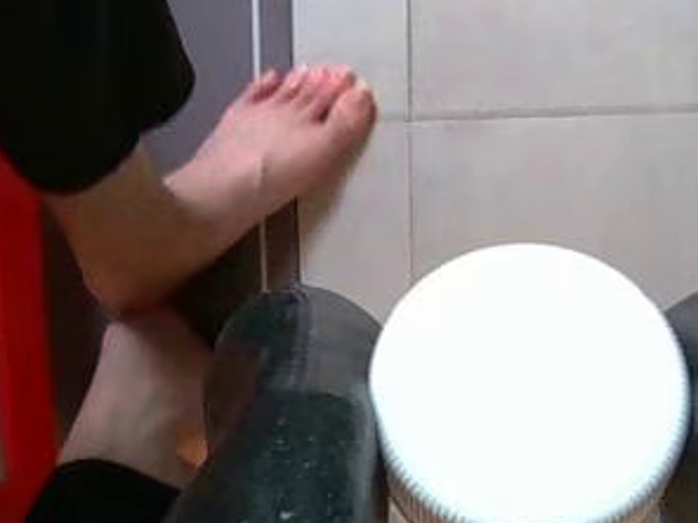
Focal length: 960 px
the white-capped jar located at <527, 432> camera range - 7.8 centimeters
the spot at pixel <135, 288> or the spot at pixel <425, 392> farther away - the spot at pixel <135, 288>
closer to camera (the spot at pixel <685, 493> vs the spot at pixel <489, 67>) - the spot at pixel <685, 493>
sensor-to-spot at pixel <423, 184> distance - 69.0 centimeters
